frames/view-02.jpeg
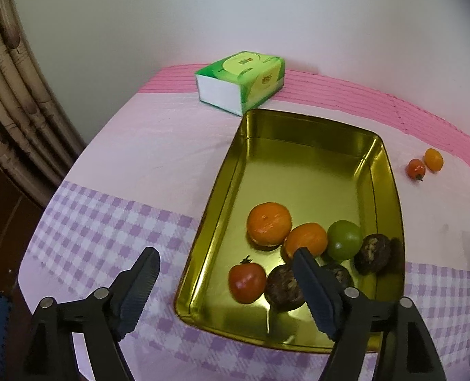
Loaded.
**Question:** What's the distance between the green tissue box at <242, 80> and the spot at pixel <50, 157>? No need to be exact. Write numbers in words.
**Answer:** Thirty-eight inches.

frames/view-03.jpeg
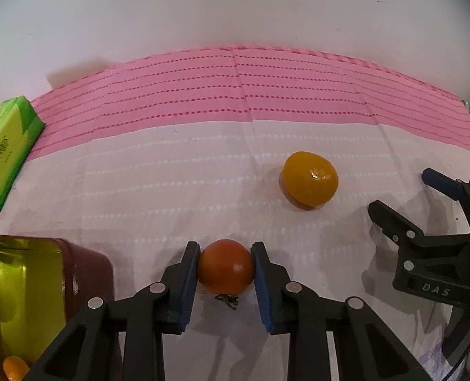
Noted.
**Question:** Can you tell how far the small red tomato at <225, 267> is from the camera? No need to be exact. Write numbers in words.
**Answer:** Four inches.

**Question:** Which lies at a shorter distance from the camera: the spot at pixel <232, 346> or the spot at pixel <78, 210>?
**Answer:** The spot at pixel <232, 346>.

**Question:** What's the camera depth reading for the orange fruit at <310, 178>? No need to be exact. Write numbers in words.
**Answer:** Five inches.

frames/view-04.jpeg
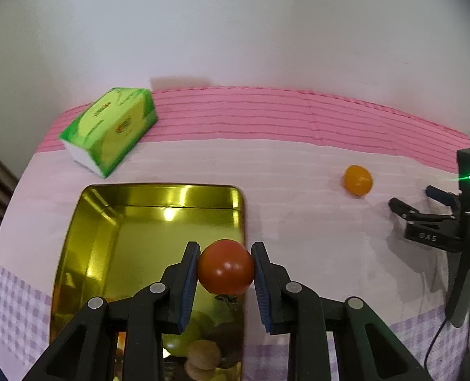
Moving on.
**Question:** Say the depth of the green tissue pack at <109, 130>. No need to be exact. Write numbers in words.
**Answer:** Nine inches.

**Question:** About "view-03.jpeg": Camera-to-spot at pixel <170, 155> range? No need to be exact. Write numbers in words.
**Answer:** Six inches.

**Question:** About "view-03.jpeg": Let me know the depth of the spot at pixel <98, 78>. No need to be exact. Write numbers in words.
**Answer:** Eight inches.

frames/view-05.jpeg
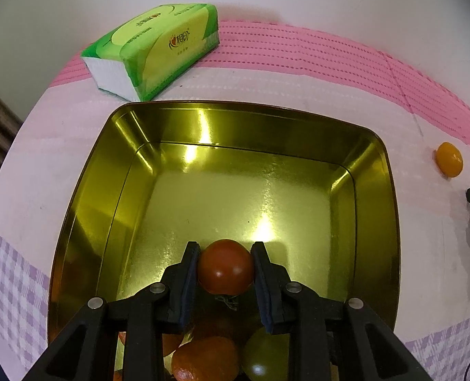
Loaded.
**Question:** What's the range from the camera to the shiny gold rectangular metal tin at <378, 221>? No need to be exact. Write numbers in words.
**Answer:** Four inches.

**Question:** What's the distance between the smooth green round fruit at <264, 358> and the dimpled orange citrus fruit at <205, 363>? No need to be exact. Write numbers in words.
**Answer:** One inch.

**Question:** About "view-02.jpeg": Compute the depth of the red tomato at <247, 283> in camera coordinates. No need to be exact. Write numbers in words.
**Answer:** Six inches.

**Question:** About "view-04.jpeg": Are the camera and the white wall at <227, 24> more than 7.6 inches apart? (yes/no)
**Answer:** Yes.

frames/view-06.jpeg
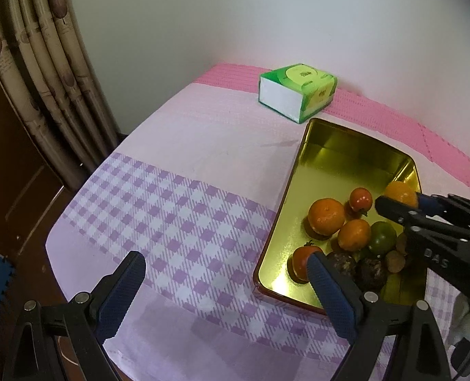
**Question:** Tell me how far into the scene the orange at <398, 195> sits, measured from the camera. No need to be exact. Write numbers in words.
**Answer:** Six inches.

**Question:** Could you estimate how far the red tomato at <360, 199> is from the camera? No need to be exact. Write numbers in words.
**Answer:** Eight inches.

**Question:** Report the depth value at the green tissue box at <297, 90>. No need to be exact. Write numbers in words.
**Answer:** Twelve inches.

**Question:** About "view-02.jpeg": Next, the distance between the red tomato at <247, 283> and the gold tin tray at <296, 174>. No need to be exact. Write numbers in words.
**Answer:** Six inches.

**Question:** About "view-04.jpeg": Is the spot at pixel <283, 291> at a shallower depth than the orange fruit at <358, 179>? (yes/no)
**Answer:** Yes.

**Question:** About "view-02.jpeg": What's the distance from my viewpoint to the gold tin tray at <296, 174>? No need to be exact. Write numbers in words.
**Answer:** Nine inches.

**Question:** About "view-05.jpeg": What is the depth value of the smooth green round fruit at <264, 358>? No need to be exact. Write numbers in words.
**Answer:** Three inches.

